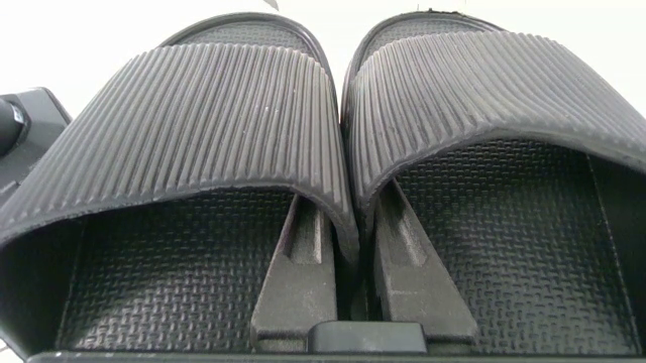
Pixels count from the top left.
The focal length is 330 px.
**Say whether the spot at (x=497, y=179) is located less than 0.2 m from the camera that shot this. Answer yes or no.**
Yes.

